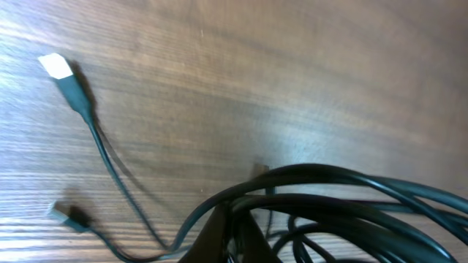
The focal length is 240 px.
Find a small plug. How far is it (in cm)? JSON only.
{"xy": [70, 215], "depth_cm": 17.7}
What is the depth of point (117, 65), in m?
0.18
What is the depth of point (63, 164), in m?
0.17
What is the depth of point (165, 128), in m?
0.20
